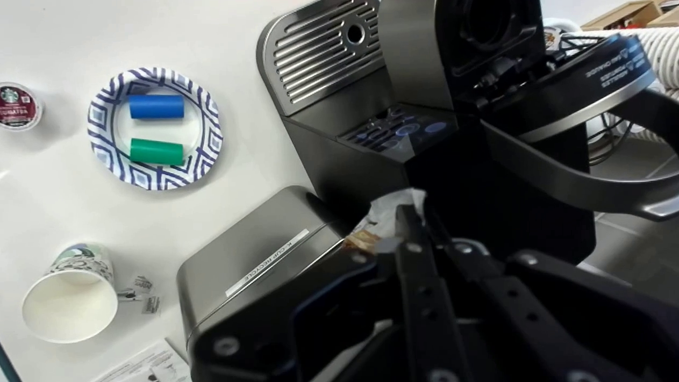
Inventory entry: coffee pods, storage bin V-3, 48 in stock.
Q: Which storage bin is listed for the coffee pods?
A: The coffee pods are listed in storage bin V-3.
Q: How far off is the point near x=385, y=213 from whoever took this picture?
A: Roughly 6.6 inches from the viewpoint.
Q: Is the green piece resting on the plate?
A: Yes, the green piece is on the plate.
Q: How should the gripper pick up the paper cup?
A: Grip it lightly around its side so that the thin paper wall isn't crushed.
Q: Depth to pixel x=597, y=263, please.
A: Its depth is about 22.8 inches.
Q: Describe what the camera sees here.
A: A white surface holds a dark coffee machine with its lid raised, next to a grey metallic box with a label strip. To the left are a patterned plate with a blue and a green cylinder-like piece on it, a coffee pod and a paper cup lying on its side. Black gripper parts fill the bottom of the view, with something whitish and brown near their tips.
